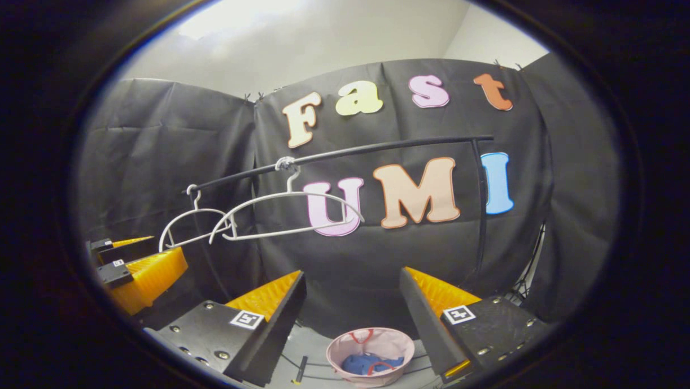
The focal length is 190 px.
- What's the z-distance of the spot at pixel (475, 305) from the camera?
- It's roughly 0.063 m from the lens.
- How far is the spot at pixel (211, 118) from where the picture was taken?
- Close to 0.821 m.
- Work out how far the spot at pixel (475, 305) is from the spot at pixel (403, 145).
- Straight line: 0.370 m.
- Tell me the depth offset from the spot at pixel (258, 315) to the spot at pixel (494, 145).
- About 0.493 m.
- Roughly how far is the spot at pixel (341, 169) from the spot at pixel (483, 132) in the actual scene?
- Looks like 0.723 m.
- How far into the scene is the spot at pixel (341, 169), counting from the camera?
- Looks like 0.871 m.
- Estimate the true distance between the spot at pixel (211, 118) and the spot at pixel (258, 315).
- Straight line: 1.281 m.
- I'm checking: the spot at pixel (403, 145) further than 0.18 m from the camera? True or false?
- True.
